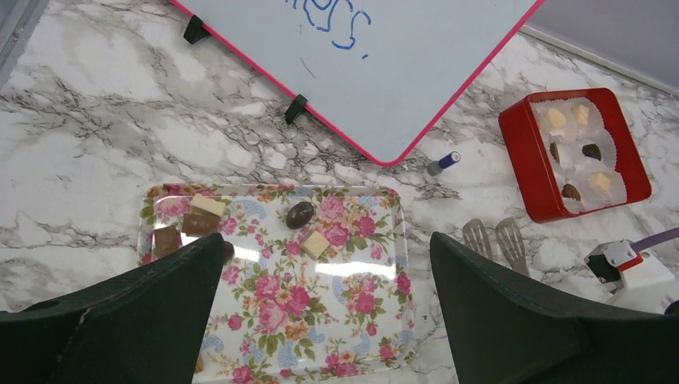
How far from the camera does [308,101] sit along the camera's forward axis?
41.6cm

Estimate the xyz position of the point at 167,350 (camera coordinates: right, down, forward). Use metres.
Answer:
(-0.051, 0.045, 0.100)

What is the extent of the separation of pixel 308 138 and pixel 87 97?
9.81 inches

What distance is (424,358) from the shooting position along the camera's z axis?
1.369ft

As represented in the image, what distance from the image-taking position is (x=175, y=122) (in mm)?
400

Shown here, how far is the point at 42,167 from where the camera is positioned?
1.154ft

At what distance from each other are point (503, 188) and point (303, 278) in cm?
32.2

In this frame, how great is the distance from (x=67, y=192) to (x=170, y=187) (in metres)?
0.10

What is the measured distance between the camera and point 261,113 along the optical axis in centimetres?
43.2

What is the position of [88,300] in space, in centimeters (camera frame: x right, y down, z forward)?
(-5.8, 2.4, 7.8)

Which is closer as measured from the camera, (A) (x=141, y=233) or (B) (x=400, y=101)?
(A) (x=141, y=233)

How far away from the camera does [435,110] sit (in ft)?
1.26

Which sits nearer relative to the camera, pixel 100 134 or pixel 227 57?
pixel 100 134

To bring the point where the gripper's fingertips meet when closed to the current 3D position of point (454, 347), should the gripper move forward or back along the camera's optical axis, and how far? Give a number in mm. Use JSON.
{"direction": "back", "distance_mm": 30}

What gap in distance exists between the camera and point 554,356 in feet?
0.21

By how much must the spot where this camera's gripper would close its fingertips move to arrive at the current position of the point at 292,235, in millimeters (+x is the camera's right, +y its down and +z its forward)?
(-51, 27, 254)

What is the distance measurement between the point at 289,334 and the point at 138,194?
0.22 meters

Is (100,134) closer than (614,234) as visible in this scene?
Yes

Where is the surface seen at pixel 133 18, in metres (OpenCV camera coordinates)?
(-0.253, -0.214, 0.414)

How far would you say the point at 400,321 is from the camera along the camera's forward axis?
0.42 metres

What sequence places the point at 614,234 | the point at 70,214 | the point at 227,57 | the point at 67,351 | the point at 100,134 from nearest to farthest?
the point at 67,351
the point at 70,214
the point at 100,134
the point at 227,57
the point at 614,234

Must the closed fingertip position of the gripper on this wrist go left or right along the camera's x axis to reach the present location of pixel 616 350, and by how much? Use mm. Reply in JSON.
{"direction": "right", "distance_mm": 48}

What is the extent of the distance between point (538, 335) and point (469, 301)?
0.04m

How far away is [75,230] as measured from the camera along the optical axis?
0.35m

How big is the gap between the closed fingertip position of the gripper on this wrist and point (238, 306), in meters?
0.26

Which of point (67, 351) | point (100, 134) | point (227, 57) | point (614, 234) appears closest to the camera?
point (67, 351)

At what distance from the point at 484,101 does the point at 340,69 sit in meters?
0.27
